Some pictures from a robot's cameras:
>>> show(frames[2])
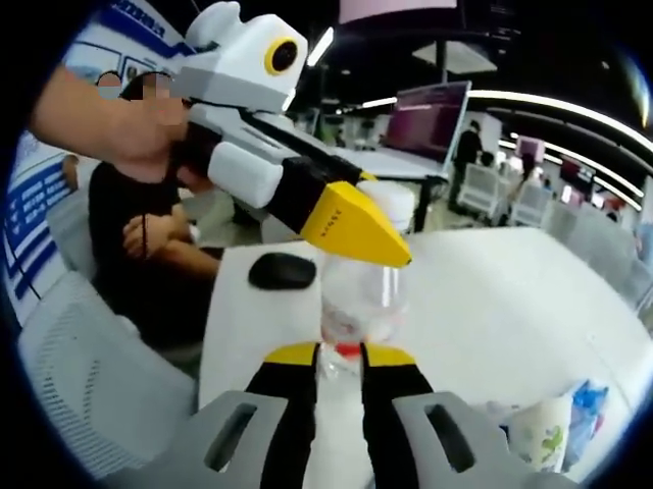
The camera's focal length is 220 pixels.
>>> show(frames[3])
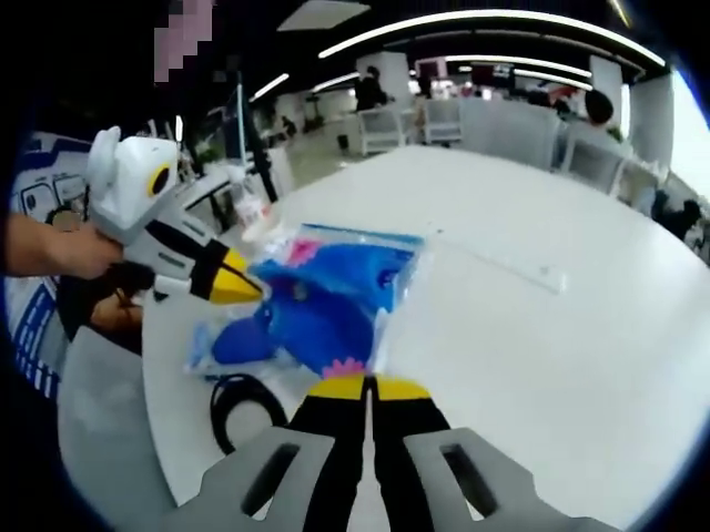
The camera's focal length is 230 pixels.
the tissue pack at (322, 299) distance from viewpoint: 160 mm
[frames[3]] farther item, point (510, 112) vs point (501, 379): point (510, 112)
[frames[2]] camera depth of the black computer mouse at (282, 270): 296 mm
